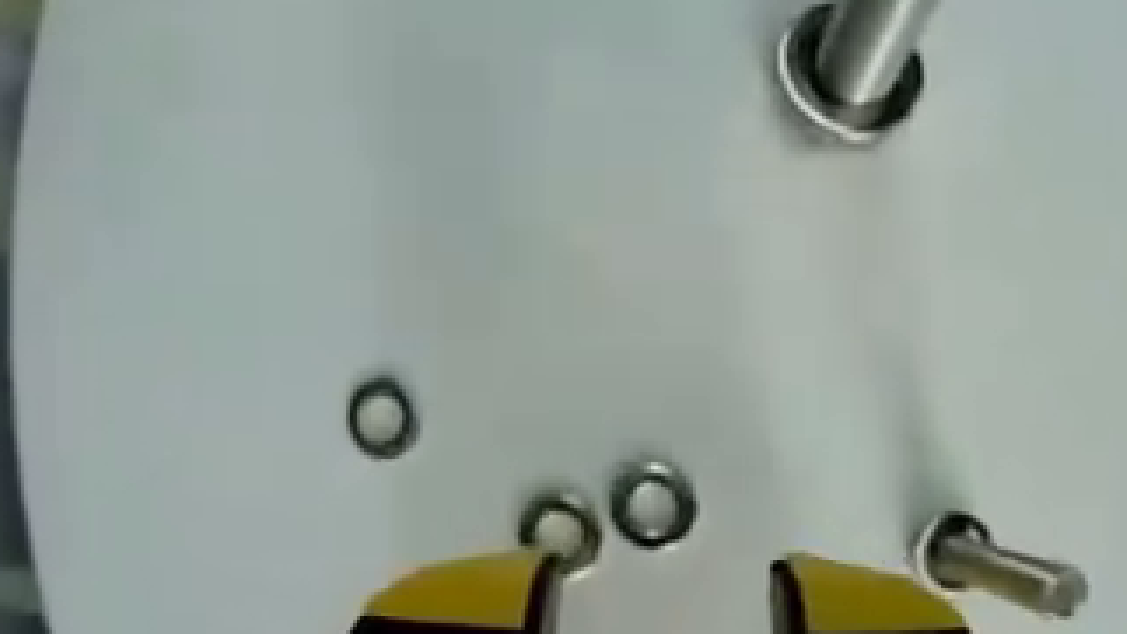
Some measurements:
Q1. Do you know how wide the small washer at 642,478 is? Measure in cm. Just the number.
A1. 1.9

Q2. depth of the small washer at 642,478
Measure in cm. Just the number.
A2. 16.0

